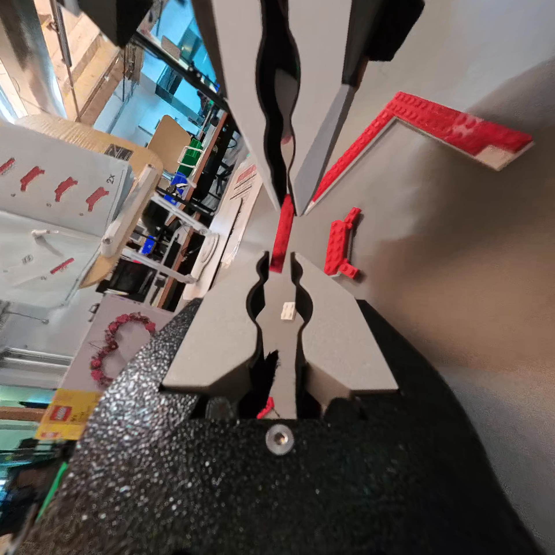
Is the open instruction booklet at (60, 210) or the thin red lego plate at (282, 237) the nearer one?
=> thin red lego plate
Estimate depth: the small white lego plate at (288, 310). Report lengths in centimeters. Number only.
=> 21.4
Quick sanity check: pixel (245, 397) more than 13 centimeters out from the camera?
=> yes
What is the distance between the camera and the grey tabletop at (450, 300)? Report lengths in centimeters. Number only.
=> 11.7
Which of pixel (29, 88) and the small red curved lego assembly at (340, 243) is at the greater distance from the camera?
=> pixel (29, 88)
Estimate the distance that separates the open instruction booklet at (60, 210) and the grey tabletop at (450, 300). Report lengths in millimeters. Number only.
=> 478
